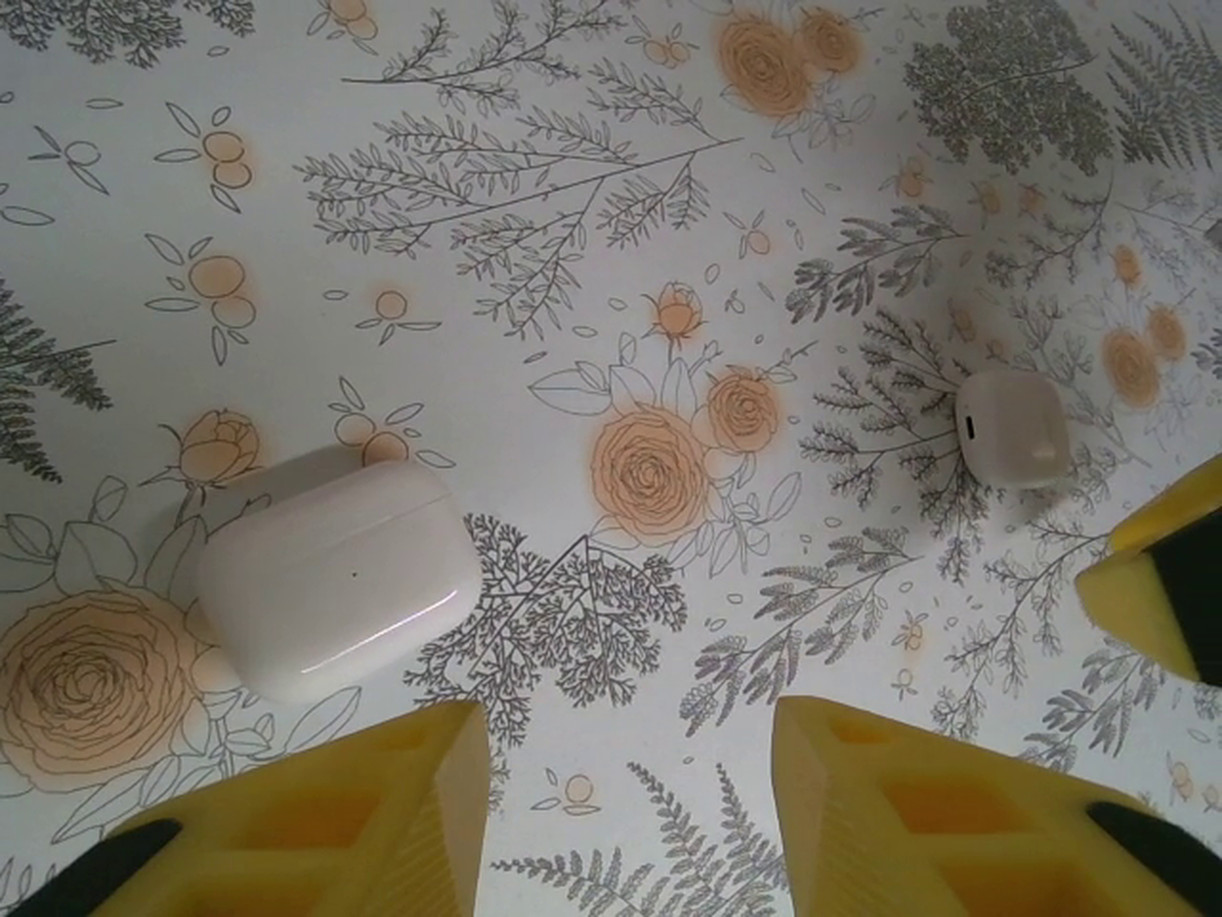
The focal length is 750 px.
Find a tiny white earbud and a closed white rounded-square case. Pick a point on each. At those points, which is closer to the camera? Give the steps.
Tiny white earbud: at (1011, 425), depth ≈ 27.3 cm
Closed white rounded-square case: at (338, 574), depth ≈ 16.5 cm
Comparison: 16.5 < 27.3
Closer: closed white rounded-square case
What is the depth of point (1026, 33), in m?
0.369
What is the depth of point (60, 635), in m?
0.159
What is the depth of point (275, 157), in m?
0.200
